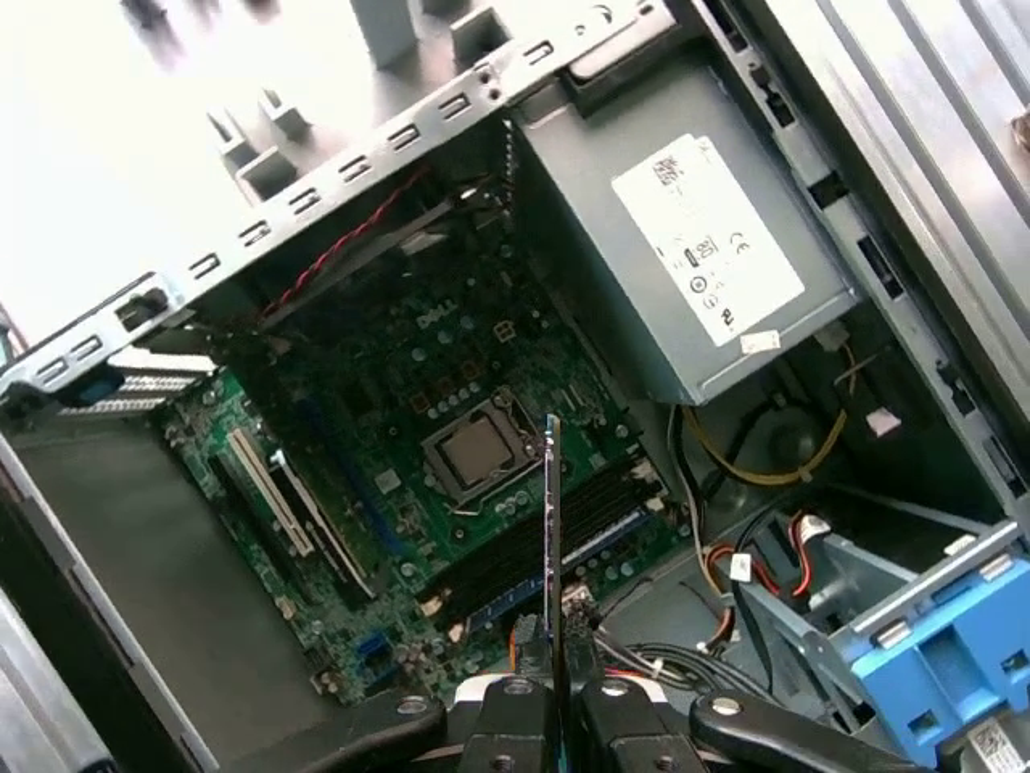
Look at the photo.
Q1. If the blue drive bracket located at [959, 664] is pushed straight away from the CPU socket located at [488, 443], which way does the blue drive bracket located at [959, 664] slide in the image, left or right?
A1. right

Q2. Wedging a spacer between the CPU socket located at [488, 443] and the blue drive bracket located at [959, 664], should it be placed just left or right of the CPU socket located at [488, 443] in the image?
A2. right

Q3. If the photo is trimmed a little at a time from the bottom, which of the blue drive bracket located at [959, 664] or the CPU socket located at [488, 443] gets cut off first?
A3. the blue drive bracket

